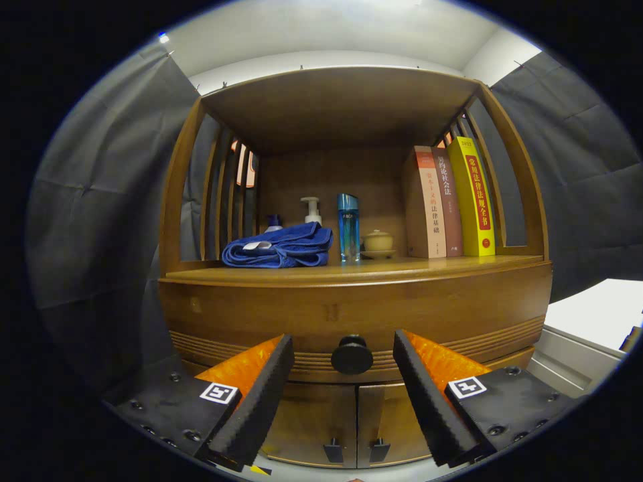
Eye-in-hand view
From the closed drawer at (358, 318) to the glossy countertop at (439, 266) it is 135 mm.
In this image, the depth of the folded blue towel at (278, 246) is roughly 390 mm.
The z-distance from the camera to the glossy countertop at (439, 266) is 266 mm.
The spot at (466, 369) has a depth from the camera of 73 mm.
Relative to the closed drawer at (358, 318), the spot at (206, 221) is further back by 162 mm.
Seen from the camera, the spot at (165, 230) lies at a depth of 290 mm.
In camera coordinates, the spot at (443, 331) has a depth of 235 mm.
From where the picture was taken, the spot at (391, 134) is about 572 mm away.
